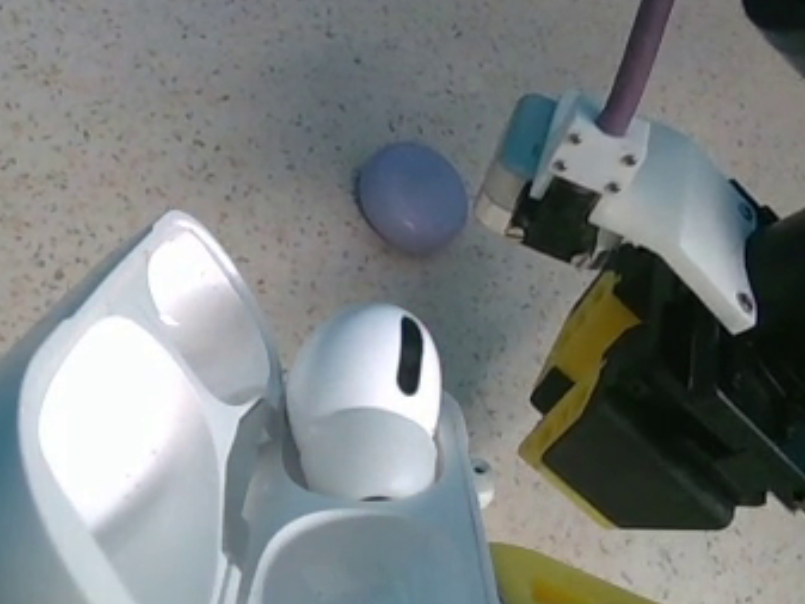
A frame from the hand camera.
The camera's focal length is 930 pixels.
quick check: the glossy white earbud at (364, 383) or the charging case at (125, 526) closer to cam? The charging case.
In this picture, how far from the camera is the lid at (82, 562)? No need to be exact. 5 cm.
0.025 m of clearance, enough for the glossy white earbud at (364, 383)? Yes.
